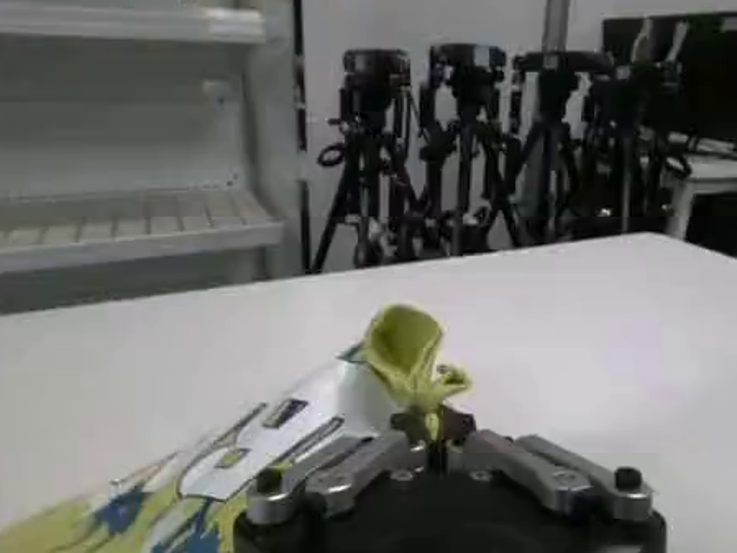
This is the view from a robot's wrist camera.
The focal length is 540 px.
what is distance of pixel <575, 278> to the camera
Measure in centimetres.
63.4 cm

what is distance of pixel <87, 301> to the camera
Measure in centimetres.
129.6 cm

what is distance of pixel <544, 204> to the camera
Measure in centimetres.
145.4 cm

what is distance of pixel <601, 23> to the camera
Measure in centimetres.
184.9 cm

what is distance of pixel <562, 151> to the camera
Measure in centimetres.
146.5 cm

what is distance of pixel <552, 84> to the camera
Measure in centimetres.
139.2 cm

